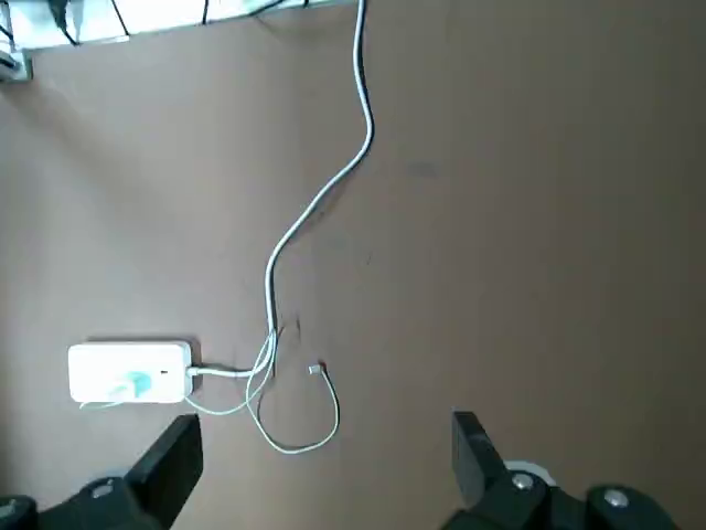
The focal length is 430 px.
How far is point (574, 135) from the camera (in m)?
0.608
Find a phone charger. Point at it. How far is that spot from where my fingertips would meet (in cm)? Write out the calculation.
Where the fingertips would meet: at (331, 416), depth ≈ 15.6 cm
Phone charger: at (108, 372), depth ≈ 64.1 cm
Ahead = object depth - fingertip depth = 64.1 - 15.6 = 48.5 cm
Right of the fingertips ≈ -36.3 cm
Down from the fingertips ≈ 10.5 cm
Distance = √(ahead² + right² + down²) = √(48.5² + (-36.3)² + 10.5²) = 61.5 cm
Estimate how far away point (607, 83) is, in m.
0.602
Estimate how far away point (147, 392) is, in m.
0.637
